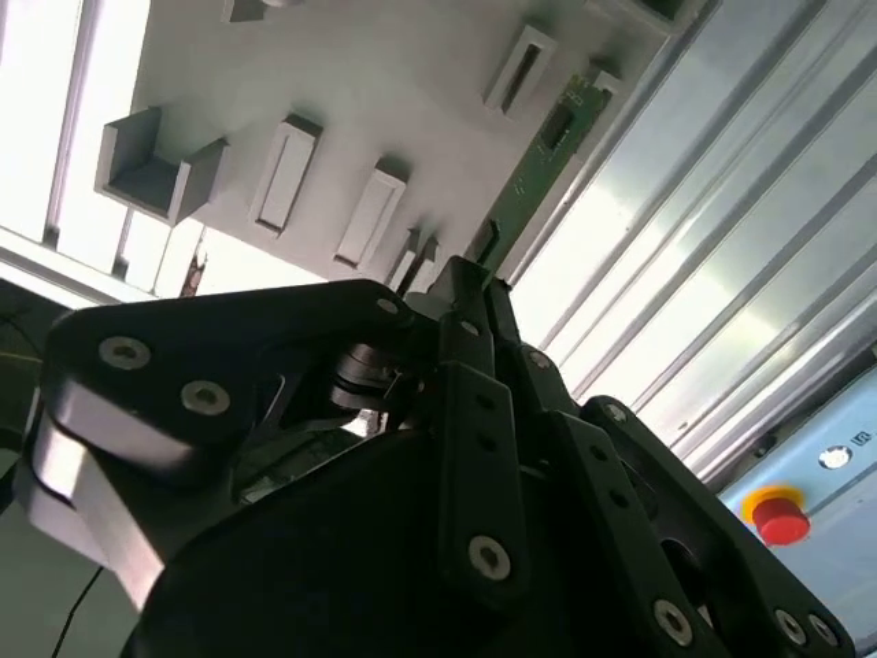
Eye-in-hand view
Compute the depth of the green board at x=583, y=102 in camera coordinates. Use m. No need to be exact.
0.16
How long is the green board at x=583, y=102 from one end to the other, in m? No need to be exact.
0.06
